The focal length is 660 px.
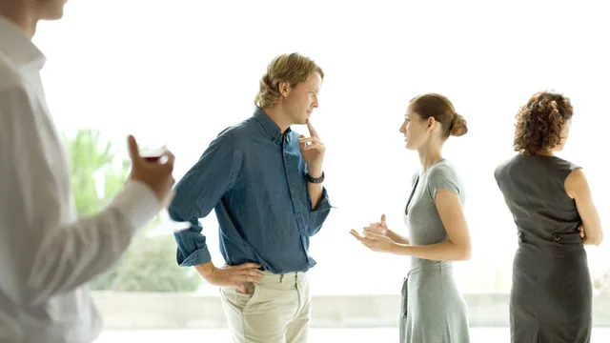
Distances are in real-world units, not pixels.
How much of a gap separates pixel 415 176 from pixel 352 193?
1878 millimetres

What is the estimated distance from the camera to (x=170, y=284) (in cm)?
482

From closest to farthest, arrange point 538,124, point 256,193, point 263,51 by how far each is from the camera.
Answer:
point 256,193, point 538,124, point 263,51

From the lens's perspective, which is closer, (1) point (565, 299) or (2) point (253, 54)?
(1) point (565, 299)

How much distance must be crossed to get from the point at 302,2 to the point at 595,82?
6.72ft

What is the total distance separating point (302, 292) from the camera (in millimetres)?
2248

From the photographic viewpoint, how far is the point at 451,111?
2557 mm

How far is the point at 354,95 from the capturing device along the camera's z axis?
14.6 ft

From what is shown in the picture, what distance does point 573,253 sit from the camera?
103 inches

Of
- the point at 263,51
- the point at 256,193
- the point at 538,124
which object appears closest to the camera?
the point at 256,193

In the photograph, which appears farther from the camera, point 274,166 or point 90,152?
point 90,152

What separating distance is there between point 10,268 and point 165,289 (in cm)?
410

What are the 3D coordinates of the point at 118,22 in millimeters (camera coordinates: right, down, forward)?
(-1260, -1009, 4449)

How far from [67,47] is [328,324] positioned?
2.63m

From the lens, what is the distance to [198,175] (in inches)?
83.7

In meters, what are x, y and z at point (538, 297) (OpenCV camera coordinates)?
(0.95, 0.51, 2.66)

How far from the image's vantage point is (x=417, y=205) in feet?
8.19

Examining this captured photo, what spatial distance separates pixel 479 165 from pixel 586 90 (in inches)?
34.1

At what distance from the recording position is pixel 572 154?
451 cm

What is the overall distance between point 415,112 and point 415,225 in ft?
1.43

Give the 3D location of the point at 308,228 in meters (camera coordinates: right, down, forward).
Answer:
(0.01, 0.20, 2.31)

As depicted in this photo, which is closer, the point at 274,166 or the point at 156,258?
the point at 274,166

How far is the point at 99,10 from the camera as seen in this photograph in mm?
4445
